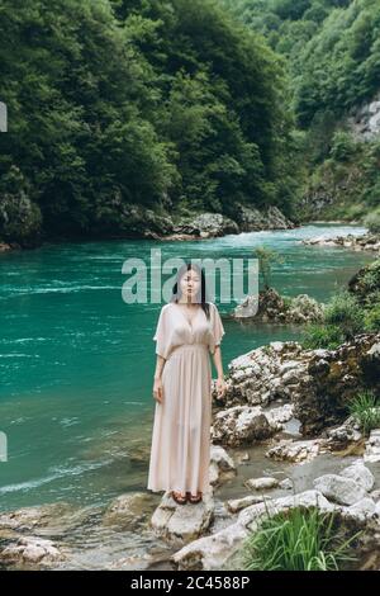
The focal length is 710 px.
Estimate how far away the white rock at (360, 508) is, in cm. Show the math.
Edge pixels: (346, 508), (375, 508)
Physical size ~ 22.9 cm
Apparent size = 375 - 346 = 29 px
Depth = focal length * physical size / apparent size = 710 * 22.9 / 29 = 560.7 cm
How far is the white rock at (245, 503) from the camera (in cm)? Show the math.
Edge pixels: (227, 509), (262, 495)
Physical size ~ 35.1 cm
Apparent size = sqrt((262 - 227)**2 + (509 - 495)**2) = 38 px
Depth = focal length * physical size / apparent size = 710 * 35.1 / 38 = 655.8 cm
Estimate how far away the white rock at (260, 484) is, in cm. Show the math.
Edge pixels: (246, 485), (278, 481)
Physical size ~ 33.6 cm
Apparent size = sqrt((278 - 246)**2 + (485 - 481)**2) = 32 px
Depth = focal length * physical size / apparent size = 710 * 33.6 / 32 = 745.5 cm
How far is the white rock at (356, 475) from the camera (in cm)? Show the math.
Edge pixels: (342, 470), (372, 489)
Physical size ~ 33.9 cm
Apparent size = sqrt((372 - 342)**2 + (489 - 470)**2) = 36 px
Depth = focal length * physical size / apparent size = 710 * 33.9 / 36 = 668.6 cm
